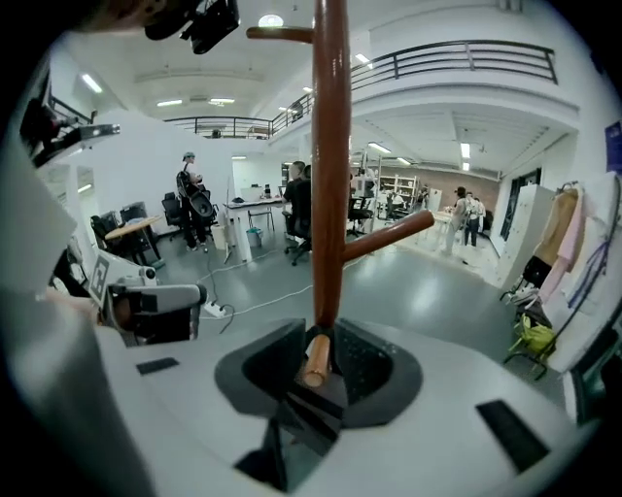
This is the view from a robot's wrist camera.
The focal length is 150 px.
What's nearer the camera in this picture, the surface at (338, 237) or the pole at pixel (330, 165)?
The pole at pixel (330, 165).
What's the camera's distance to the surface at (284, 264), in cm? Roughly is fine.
Approximately 218 centimetres.
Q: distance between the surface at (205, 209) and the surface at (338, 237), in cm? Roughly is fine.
Approximately 307 centimetres.
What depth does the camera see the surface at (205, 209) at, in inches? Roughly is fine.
Approximately 91 inches.
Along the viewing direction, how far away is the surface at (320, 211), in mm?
Approximately 127 millimetres.
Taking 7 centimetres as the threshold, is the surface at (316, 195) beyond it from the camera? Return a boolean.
True
